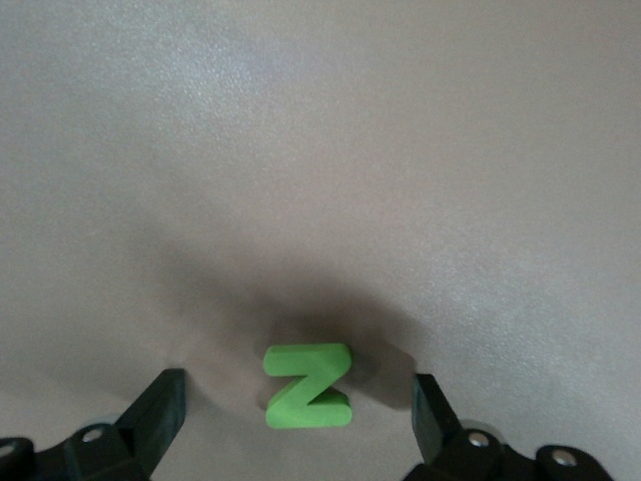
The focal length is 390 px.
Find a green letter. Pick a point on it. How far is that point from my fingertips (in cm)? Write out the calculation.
Where the fingertips would meet: pixel (299, 391), depth ≈ 16.4 cm
Green letter: pixel (303, 405), depth ≈ 14.1 cm
Ahead = object depth − fingertip depth = 14.1 − 16.4 = -2.3 cm
Right of the fingertips ≈ 0.3 cm
Down from the fingertips ≈ -0.4 cm
Straight-line distance = √(ahead² + right² + down²) = √((-2.3)² + 0.3² + (-0.4)²) = 2.4 cm
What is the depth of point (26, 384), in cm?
14.1
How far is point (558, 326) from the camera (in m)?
0.149
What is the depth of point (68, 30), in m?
0.125
